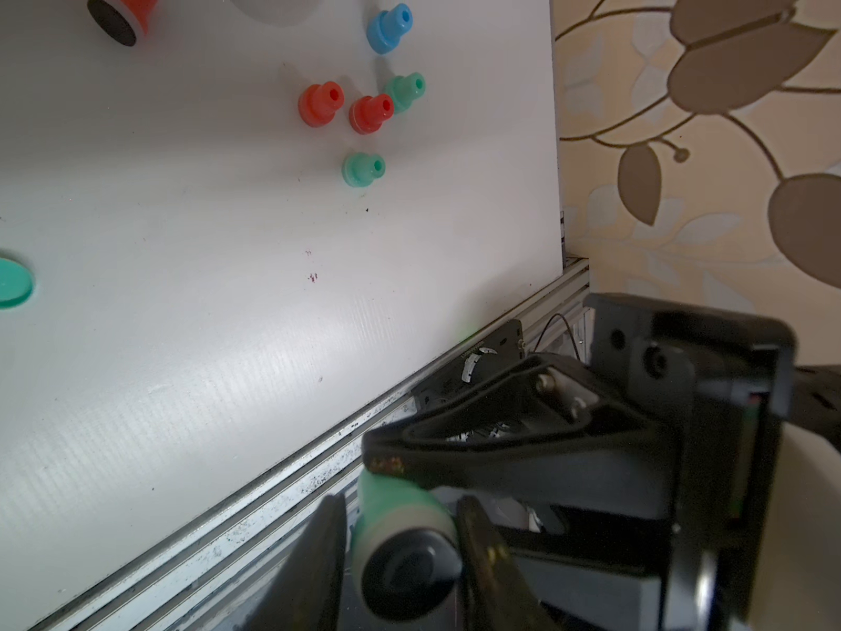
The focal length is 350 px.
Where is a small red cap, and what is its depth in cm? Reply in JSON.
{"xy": [372, 110], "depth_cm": 28.2}
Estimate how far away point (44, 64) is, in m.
0.19
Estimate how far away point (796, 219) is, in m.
0.41
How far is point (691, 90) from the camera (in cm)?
44.0
